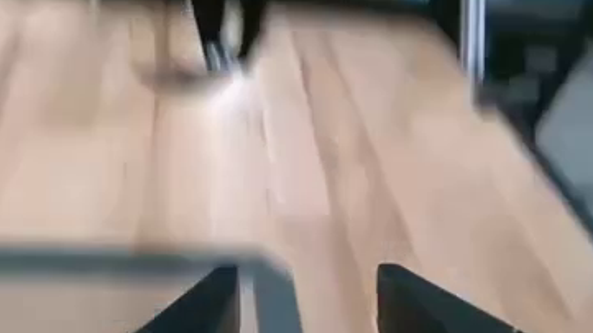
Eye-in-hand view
In this photo, does the spot at column 427, row 22 lie less than 30 centimeters from the point the shot was taken from? (Y/N) N.
Please report the distance between the lens and the spot at column 570, row 0. In centimetres, please. 73.4 centimeters.
Order the spot at column 316, row 235 and the spot at column 442, row 310 by distance to the camera: which is closest? The spot at column 442, row 310.
Distance, the spot at column 316, row 235 to the spot at column 427, row 22 in centimetres? 44.4 centimeters.
What is the true 3D distance from the spot at column 442, row 310 to the spot at column 191, row 279 in centimetres? 25.2 centimeters.
Can you measure the spot at column 477, row 245 to the spot at column 258, row 125 in centimetres? 19.9 centimeters.
What's the range from the camera to the spot at column 258, row 125 in centimetres? 45.8 centimeters.
Looking at this photo, is the spot at column 191, row 279 farther from the camera than the spot at column 477, row 245? (Y/N) N.
